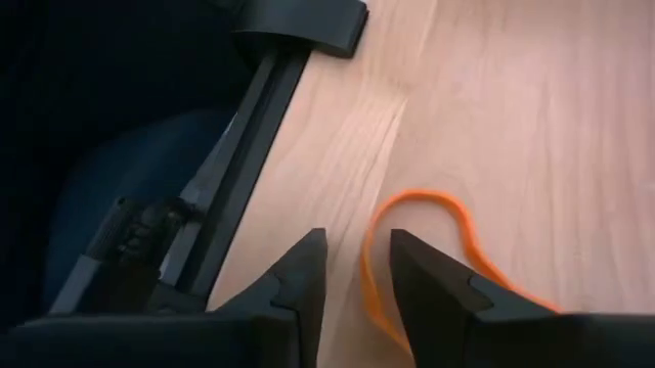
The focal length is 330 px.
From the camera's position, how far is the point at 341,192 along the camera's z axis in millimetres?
98

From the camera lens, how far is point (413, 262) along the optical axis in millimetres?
84

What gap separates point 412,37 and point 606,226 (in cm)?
8.0

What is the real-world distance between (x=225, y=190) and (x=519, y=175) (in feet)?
0.282

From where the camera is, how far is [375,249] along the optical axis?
0.093m

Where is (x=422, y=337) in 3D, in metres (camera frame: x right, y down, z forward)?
(0.022, 0.037, 0.080)

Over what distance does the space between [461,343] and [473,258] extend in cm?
3.2

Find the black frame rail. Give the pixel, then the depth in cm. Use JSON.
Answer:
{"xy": [241, 175], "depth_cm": 10.3}

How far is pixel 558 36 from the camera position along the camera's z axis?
10.6cm

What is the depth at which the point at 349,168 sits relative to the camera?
100 millimetres

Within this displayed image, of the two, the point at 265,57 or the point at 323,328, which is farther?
the point at 265,57

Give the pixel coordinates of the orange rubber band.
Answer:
(430,240)

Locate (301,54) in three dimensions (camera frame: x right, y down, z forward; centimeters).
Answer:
(-0.9, -4.5, 11.5)

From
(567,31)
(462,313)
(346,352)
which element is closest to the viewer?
(462,313)

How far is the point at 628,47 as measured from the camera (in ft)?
0.335

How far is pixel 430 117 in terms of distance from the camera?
10.2cm

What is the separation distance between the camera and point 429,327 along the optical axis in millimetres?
75

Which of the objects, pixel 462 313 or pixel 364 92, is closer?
pixel 462 313

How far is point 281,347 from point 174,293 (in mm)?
62
